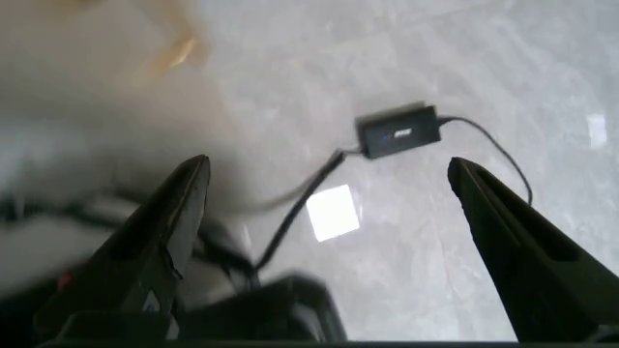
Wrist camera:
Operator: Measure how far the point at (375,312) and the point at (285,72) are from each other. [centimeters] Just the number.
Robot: 69.3
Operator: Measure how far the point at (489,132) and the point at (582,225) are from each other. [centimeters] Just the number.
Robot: 38.8
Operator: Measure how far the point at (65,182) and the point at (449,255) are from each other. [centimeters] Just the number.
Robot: 99.5
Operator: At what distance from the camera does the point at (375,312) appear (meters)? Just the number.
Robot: 0.878
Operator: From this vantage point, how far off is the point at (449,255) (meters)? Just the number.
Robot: 0.871
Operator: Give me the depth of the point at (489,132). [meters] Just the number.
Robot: 0.819
